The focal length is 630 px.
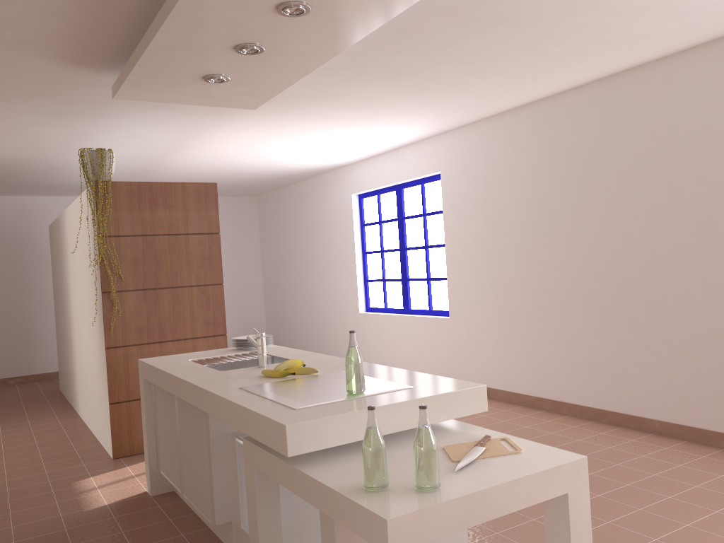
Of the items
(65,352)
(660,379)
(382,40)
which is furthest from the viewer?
(65,352)

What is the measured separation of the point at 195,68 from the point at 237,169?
4.12 meters

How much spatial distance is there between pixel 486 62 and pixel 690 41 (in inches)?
47.8

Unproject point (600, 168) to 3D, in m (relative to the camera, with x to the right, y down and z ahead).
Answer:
(1.73, -0.74, 4.54)

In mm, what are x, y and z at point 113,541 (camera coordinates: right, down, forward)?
(-1218, 1325, 3073)

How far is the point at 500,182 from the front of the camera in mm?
5406

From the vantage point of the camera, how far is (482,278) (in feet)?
18.6

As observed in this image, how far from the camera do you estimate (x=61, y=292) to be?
685 centimetres

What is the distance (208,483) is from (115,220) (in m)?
2.44

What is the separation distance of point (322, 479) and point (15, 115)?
3.91 m

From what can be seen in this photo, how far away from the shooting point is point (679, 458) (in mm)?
3754

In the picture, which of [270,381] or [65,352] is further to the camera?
[65,352]

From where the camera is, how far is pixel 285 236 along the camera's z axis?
30.5 feet

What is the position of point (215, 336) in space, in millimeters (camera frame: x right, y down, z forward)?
(-1141, 511, 4902)

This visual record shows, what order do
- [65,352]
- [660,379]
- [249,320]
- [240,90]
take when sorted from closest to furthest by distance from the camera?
[240,90]
[660,379]
[65,352]
[249,320]

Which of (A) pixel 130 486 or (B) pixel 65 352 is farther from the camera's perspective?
(B) pixel 65 352

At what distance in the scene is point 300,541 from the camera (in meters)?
2.23

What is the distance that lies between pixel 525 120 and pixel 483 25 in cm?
195

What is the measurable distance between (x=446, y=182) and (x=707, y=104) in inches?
100

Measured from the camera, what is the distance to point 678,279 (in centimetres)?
408

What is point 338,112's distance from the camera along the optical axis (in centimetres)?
498

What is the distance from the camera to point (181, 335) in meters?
4.76

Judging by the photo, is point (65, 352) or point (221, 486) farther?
point (65, 352)
